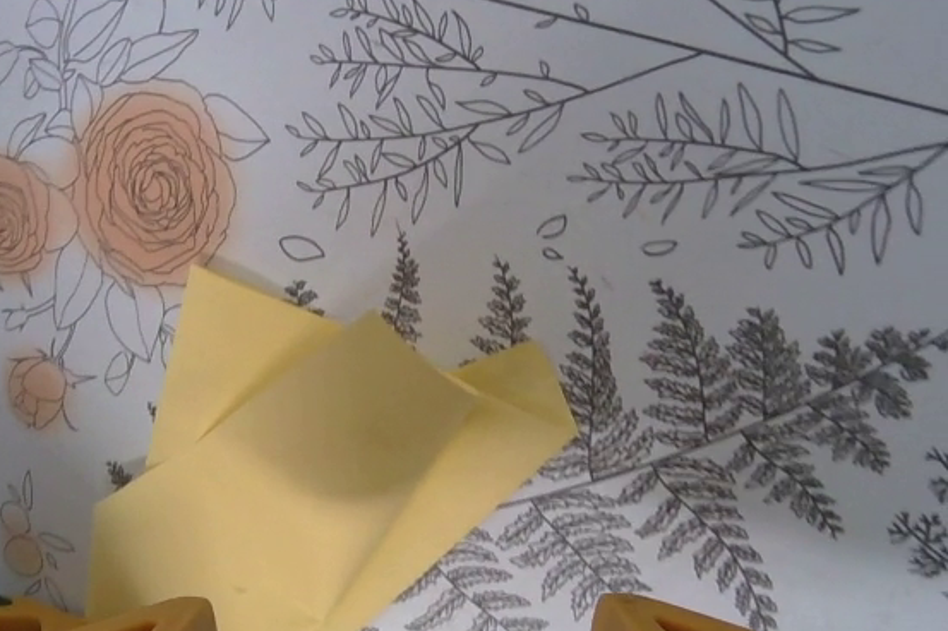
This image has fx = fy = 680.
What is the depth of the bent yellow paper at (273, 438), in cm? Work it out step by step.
Actual size ≈ 7.0 cm
Endpoints: (176, 329), (405, 587)
Apparent size = sqrt((405 - 176)^2 + (587 - 329)^2) = 345 px
Depth = focal length * actual size / apparent size = 680 * 7.0 / 345 = 13.8 cm
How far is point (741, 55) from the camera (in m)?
0.097
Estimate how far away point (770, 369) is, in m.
0.103
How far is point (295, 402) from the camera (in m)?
0.129
